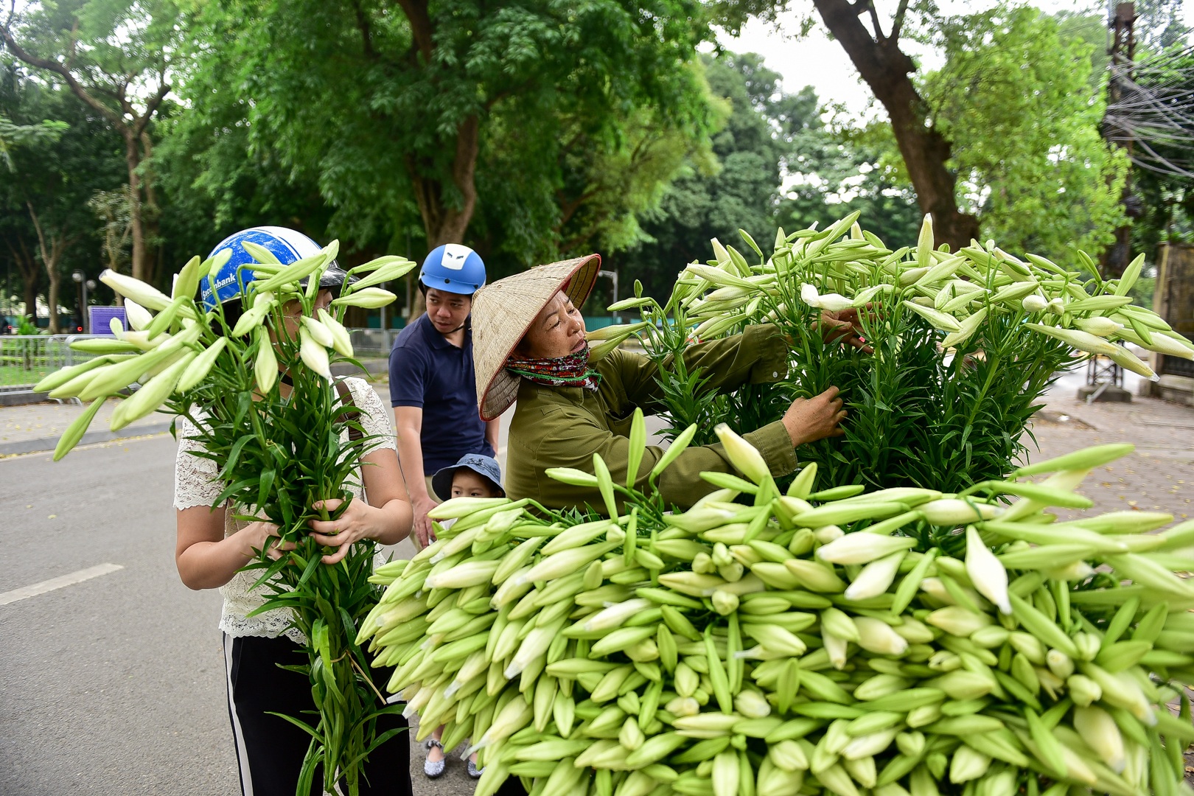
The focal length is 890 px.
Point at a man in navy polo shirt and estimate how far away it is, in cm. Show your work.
Location: (437, 379)
Edge pixels: (423, 545), (449, 244)
Size in the image = sqrt((449 - 423)**2 + (545 - 244)**2) = 302 px
True size ~ 105.2 cm
Distance = focal length * true size / size in the image = 890 * 105.2 / 302 = 310.0 cm
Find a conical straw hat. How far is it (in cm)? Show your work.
Location: (515, 321)
Edge pixels: (477, 402), (589, 254)
Size in the image = sqrt((589 - 477)**2 + (402 - 254)**2) = 186 px
True size ~ 39.4 cm
Distance = focal length * true size / size in the image = 890 * 39.4 / 186 = 188.5 cm
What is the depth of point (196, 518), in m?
1.712
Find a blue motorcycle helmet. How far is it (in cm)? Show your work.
Location: (240, 256)
Edge pixels: (200, 281), (321, 248)
Size in the image = sqrt((321 - 200)**2 + (281 - 248)**2) = 125 px
True size ~ 24.8 cm
Distance = focal length * true size / size in the image = 890 * 24.8 / 125 = 176.6 cm
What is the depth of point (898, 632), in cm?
115.4
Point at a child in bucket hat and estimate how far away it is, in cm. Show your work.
Location: (461, 485)
Edge pixels: (442, 774), (473, 454)
Size in the image = sqrt((473 - 442)**2 + (774 - 454)**2) = 321 px
True size ~ 88.3 cm
Distance = focal length * true size / size in the image = 890 * 88.3 / 321 = 244.8 cm
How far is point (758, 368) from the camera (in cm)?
189.2
